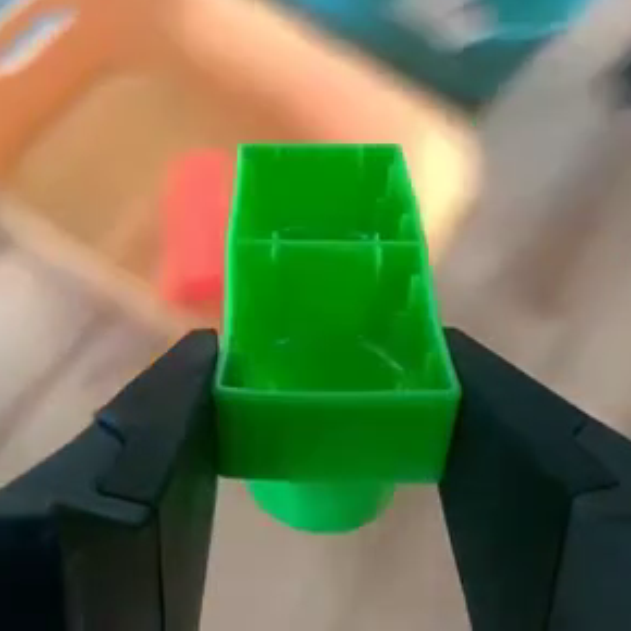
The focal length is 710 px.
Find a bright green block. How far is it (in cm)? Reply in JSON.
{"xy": [329, 425], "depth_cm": 8.6}
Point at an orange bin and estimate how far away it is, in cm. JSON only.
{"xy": [140, 66], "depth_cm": 38.1}
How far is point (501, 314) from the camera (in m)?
0.36
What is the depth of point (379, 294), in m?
0.10
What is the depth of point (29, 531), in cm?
3.6
